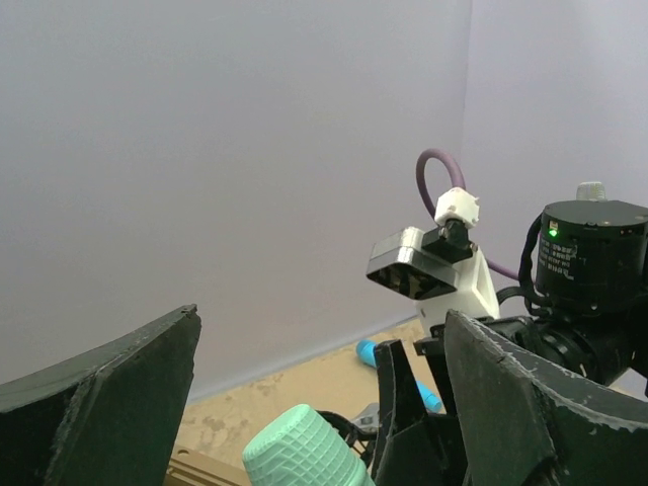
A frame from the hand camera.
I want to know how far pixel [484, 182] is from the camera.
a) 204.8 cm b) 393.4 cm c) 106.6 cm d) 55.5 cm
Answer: c) 106.6 cm
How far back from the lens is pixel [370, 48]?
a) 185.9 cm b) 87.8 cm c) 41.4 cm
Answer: b) 87.8 cm
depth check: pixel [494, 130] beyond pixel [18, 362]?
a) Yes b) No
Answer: a) Yes
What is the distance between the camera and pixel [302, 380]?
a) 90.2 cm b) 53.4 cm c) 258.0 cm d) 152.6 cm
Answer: a) 90.2 cm
